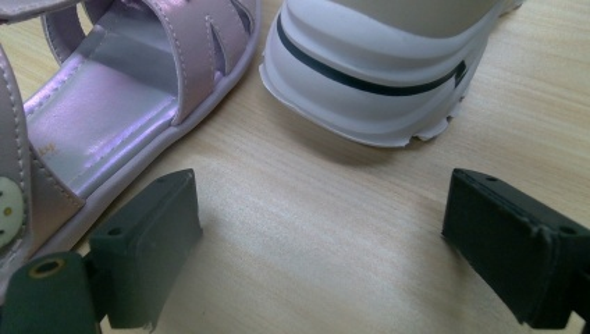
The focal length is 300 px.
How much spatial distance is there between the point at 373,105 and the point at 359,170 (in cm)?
2.7

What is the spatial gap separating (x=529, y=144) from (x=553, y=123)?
0.64 inches

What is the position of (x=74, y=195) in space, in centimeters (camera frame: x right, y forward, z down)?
(-6.3, 8.6, 0.8)

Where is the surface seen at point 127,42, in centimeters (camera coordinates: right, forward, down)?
(-7.1, 12.7, -5.2)

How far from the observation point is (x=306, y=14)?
0.089 m

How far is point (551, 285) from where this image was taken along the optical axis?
57mm

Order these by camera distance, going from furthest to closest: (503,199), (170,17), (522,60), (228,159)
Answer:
(522,60) > (228,159) > (170,17) > (503,199)

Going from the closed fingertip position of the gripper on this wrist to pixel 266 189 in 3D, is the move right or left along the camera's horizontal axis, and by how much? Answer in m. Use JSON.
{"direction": "left", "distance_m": 0.019}

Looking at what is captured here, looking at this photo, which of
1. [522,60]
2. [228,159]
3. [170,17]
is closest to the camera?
[170,17]

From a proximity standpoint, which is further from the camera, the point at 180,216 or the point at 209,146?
the point at 209,146

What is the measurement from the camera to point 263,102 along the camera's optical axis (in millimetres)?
126

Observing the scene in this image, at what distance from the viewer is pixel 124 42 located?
0.416 ft

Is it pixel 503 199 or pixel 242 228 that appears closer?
pixel 503 199

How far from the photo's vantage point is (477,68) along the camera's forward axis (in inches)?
5.28

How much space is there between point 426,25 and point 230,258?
89 mm

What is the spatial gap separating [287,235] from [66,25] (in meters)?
0.120

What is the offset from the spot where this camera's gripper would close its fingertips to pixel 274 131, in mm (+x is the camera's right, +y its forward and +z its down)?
(-17, 7, -20)

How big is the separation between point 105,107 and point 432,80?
11.4 centimetres

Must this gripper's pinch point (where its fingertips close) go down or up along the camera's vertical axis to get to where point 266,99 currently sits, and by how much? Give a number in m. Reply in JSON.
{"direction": "up", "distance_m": 0.035}

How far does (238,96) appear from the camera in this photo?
0.418 ft

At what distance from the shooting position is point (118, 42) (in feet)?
0.415

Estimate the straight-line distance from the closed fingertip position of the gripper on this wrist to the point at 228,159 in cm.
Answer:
3.5

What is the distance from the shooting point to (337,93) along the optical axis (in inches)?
3.73

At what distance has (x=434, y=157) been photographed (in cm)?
11.3

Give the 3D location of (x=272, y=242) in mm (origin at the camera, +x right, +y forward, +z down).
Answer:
(-7, 99, 25)

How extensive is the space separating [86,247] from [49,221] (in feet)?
0.042

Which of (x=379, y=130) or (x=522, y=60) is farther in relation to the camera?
(x=522, y=60)
